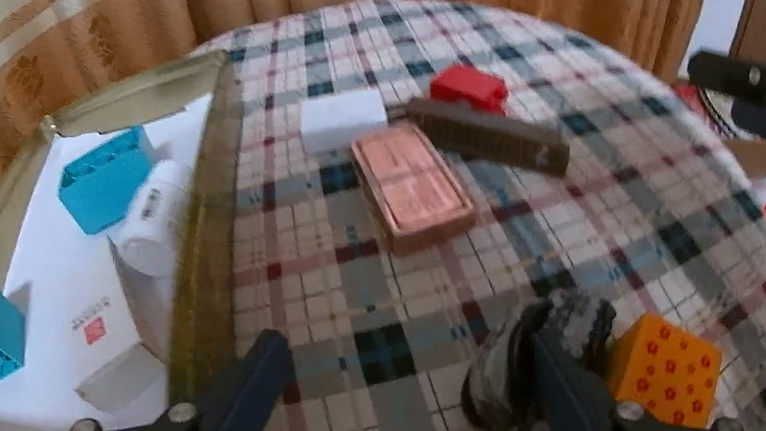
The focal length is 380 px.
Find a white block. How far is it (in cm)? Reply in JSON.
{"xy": [332, 121], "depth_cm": 21.2}
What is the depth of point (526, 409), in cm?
10.2
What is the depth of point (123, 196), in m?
0.18
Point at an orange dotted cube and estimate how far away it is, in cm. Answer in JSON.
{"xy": [686, 364], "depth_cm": 9.8}
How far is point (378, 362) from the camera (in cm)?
14.8
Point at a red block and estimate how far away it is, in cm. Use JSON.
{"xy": [459, 85], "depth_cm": 21.4}
